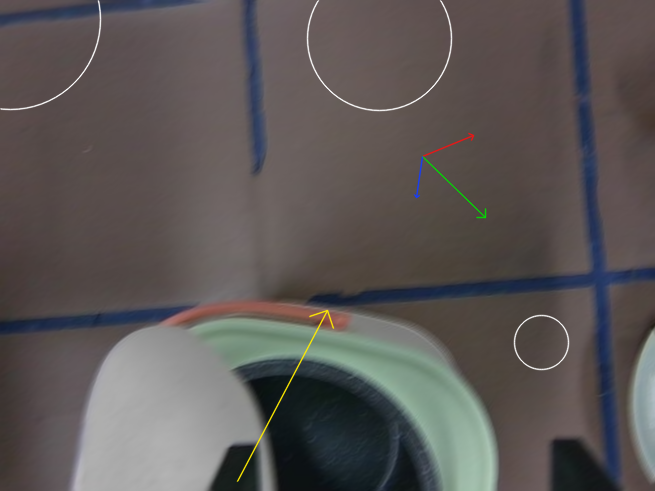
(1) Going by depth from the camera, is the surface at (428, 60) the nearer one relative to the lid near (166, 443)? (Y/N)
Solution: N
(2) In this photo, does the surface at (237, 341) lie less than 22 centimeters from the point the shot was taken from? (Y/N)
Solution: N
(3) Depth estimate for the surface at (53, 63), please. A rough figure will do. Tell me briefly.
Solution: The camera is 49 centimeters from the surface at (53, 63).
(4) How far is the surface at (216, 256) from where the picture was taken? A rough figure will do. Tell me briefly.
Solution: About 47 centimeters from the camera.
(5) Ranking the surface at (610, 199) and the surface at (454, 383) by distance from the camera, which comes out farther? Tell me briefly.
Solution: The surface at (610, 199) sits farther back.
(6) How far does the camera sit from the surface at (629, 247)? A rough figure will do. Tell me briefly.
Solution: The depth is 43 centimeters.
